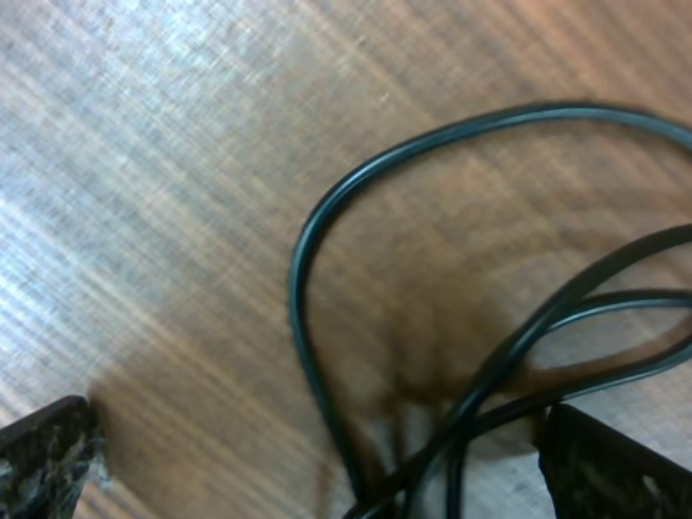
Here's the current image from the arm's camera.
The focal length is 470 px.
Relative to the camera, pixel <205, 286> sits at a depth of 9.4 cm.
Measured point to point, pixel <453, 185> and pixel <418, 149> are 1.0 cm apart.
The estimated depth of pixel <32, 107> from the camera is 8.7 cm.
The 3D distance between pixel <387, 237> and pixel <91, 188> comes to 5.9 cm.
In this image, the depth of pixel <418, 149> is roughly 9.0 cm.
The distance between the lens and pixel <557, 394> is 9.9 cm.
From the viewpoint of this photo, pixel <91, 188> is 8.9 cm away.
In this image, the depth of pixel <453, 185> is roughly 9.4 cm.
